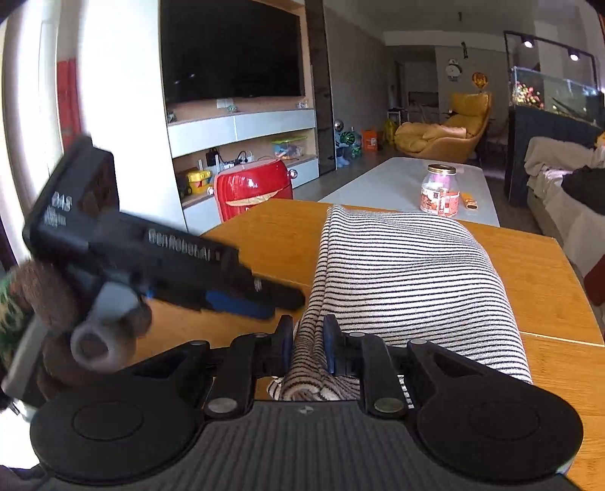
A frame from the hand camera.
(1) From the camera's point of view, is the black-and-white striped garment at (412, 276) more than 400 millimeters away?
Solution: Nope
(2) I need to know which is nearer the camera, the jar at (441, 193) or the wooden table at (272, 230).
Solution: The wooden table
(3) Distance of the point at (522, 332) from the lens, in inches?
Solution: Around 7.9 inches
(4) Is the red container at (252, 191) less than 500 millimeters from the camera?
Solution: Nope
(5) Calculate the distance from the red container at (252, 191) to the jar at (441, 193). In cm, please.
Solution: Around 55.4 centimeters
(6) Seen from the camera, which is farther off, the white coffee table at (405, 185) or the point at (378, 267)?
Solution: The white coffee table at (405, 185)
